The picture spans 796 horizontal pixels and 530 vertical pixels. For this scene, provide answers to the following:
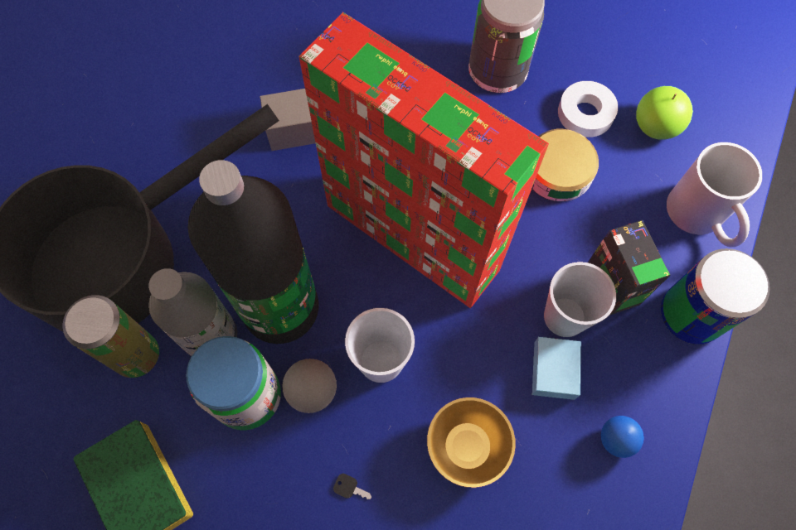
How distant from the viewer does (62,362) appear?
2.634 ft

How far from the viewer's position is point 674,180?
2.920 ft

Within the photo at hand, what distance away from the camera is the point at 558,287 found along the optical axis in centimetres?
79.5

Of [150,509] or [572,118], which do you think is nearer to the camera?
[150,509]

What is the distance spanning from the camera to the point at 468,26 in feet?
3.190

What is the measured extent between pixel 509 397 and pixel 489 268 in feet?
0.490

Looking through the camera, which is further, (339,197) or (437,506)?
(339,197)

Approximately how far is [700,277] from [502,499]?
0.304 metres

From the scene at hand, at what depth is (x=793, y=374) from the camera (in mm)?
1708

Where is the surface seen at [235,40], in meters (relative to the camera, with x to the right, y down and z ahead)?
(-0.216, -0.297, 0.961)

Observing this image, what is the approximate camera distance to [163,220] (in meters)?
0.866

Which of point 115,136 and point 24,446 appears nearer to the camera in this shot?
point 24,446

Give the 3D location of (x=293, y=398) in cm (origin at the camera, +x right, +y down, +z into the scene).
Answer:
(-10.8, 13.7, 74.4)

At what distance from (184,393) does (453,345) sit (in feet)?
0.987

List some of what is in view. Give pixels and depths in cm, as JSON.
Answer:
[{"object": "bottle", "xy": [254, 252], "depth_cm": 58.7}]

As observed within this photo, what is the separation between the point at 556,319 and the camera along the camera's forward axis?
0.764 metres

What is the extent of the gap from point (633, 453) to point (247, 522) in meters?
0.401

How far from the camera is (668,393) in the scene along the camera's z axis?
2.607 ft
